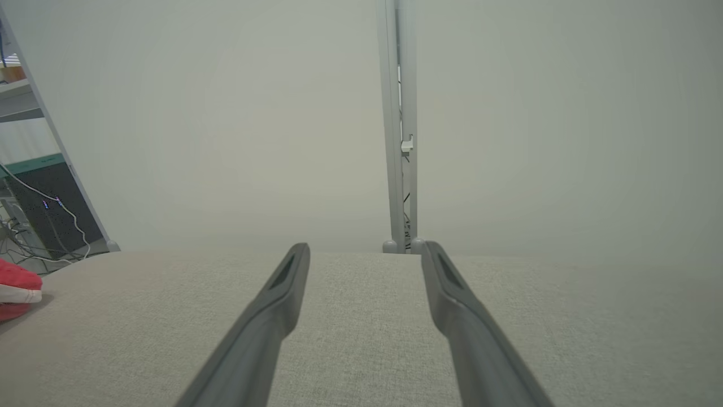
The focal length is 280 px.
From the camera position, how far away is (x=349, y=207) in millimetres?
716

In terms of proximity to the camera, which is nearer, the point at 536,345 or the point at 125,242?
the point at 536,345

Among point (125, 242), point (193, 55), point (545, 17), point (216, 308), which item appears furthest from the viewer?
point (125, 242)

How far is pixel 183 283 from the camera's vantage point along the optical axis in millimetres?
396

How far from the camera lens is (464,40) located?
1.711ft

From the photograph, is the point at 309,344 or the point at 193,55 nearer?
the point at 309,344

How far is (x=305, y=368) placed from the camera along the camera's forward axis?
24.1cm

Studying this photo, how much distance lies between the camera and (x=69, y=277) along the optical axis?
1.525 feet

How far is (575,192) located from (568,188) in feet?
0.057

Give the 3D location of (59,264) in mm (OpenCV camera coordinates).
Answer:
(-1502, 189, 1340)

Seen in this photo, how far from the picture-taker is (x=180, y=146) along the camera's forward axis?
0.736m

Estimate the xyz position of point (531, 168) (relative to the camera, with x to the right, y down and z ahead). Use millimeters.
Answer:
(366, -125, 592)

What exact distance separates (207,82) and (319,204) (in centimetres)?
38.7

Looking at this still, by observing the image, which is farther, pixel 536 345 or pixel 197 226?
pixel 197 226

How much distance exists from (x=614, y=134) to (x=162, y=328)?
2.649ft

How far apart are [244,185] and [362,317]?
1.935ft

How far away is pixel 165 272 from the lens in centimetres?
44.1

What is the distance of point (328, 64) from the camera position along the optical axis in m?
0.583

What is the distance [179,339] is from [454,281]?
31.2 cm

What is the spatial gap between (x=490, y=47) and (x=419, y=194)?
12.64 inches

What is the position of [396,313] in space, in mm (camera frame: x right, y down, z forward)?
(38, 92, 295)

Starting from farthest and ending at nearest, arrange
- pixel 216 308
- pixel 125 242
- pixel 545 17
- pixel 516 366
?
pixel 125 242
pixel 545 17
pixel 216 308
pixel 516 366

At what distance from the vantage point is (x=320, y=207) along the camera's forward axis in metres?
0.731
